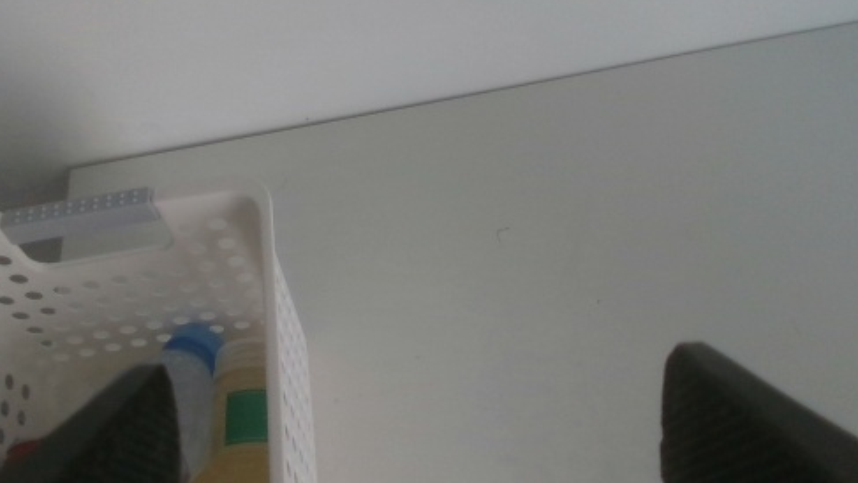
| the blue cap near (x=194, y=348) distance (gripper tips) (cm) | 37.1 |
